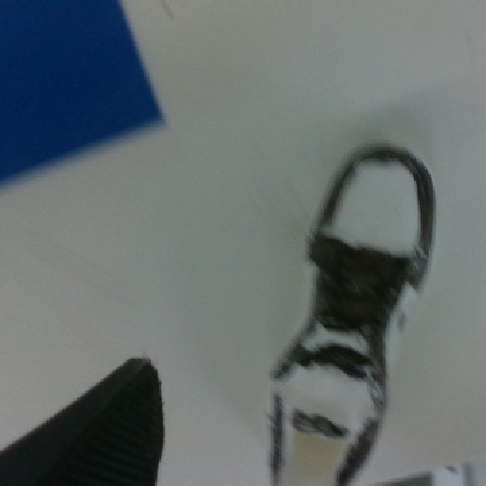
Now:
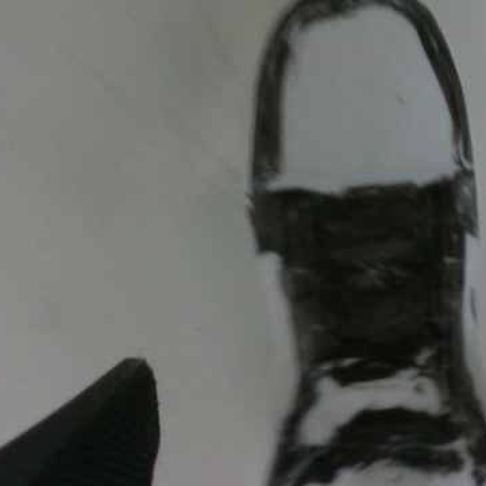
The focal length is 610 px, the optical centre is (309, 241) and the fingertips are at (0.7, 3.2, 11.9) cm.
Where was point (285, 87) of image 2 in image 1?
[346, 189]
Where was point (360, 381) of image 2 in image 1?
[334, 330]
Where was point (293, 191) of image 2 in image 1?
[336, 240]
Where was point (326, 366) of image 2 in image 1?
[321, 318]
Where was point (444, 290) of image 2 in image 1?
[385, 304]
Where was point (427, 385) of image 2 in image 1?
[362, 340]
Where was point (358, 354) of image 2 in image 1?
[336, 317]
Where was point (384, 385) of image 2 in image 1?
[344, 334]
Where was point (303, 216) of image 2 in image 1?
[335, 252]
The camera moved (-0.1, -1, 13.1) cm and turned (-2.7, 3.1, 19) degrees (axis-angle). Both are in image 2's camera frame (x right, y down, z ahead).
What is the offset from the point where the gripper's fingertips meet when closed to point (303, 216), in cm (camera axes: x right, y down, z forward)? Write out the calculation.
Match in image 1: (335, 252)
Lens distortion: small
Corrected for the turn = (335, 252) rotated by (2.7, -3.1, -19) degrees = (300, 220)
Disparity in y = 220 - 216 = 4 px, too small to triangulate
Estimated depth ≈ 11.6 cm
Right of the camera = (x - centre x) × depth / focal length = (303 - 309) × 11.6 / 610 = -0.1 cm
Down from the camera = (y - centre y) × depth / focal length = (216 - 241) × 11.6 / 610 = -0.5 cm
Offset = (right, down, depth) - fingertips = (-0.1, -0.5, 11.6) - (0.7, 3.2, 11.9) = (-0.8, -3.7, -0.3) cm
Is that point where the fingertips would close? no
